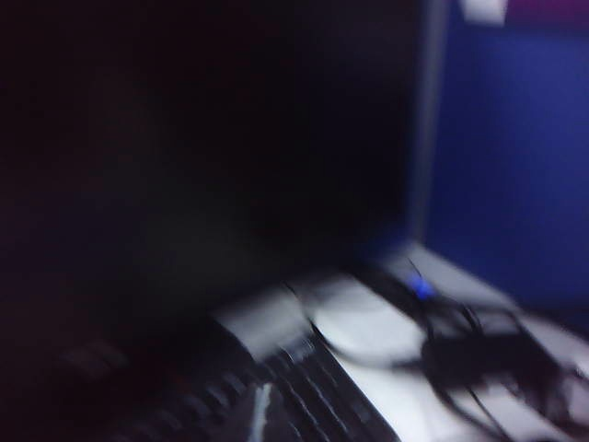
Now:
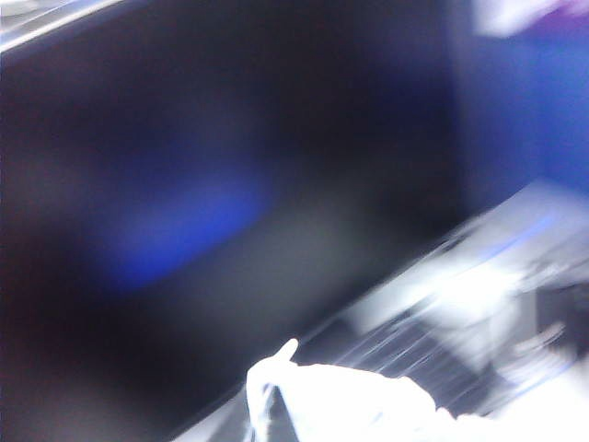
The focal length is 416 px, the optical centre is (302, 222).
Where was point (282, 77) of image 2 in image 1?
out of view
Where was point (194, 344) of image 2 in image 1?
out of view
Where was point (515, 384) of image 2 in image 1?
out of view
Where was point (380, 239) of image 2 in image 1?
[242, 241]
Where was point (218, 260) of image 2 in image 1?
out of view
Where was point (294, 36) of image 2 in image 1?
out of view
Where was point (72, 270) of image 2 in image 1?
out of view
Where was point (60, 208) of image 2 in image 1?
out of view
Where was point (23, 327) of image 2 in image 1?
out of view
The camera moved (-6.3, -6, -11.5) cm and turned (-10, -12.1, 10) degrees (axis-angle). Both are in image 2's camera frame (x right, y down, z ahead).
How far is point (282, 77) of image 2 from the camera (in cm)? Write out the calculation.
Same point in image 1: out of view, so can't triangulate
Depth by eye ≈ 30.8 cm
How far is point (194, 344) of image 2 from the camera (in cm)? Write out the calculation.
Same point in image 1: out of view, so can't triangulate
Depth by eye ≈ 38.4 cm
